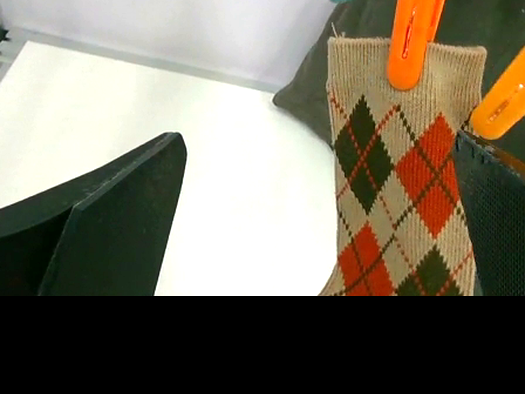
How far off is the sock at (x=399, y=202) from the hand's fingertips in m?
0.074m
